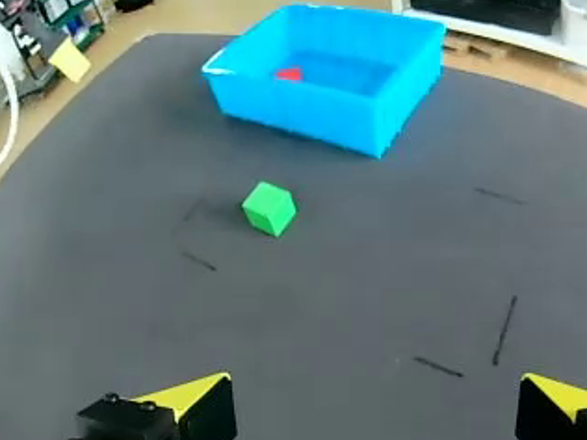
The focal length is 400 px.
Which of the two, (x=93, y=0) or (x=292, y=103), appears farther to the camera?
(x=93, y=0)

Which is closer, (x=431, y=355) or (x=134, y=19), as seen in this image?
(x=431, y=355)

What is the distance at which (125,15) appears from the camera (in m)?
3.148

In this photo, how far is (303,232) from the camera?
1.121ft

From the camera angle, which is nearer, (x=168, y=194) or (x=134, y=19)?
(x=168, y=194)

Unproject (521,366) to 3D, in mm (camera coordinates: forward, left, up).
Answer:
(224, -153, -102)

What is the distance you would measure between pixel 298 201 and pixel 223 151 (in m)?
0.126

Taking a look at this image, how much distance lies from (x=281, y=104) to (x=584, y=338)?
348mm

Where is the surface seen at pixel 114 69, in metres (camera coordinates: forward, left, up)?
(0.699, 0.378, 0.300)

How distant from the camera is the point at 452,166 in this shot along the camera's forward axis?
1.125 feet

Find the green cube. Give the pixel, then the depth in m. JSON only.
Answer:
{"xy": [266, 207], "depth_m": 0.334}

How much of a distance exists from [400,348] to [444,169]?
0.572 feet

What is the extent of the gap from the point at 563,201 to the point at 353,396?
247 millimetres

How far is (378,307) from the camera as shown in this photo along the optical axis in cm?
28.3

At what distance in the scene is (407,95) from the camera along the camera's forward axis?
0.359 meters

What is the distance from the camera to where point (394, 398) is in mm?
240

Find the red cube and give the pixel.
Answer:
(290, 73)

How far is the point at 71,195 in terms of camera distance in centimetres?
47.9

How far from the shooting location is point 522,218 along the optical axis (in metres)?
0.291
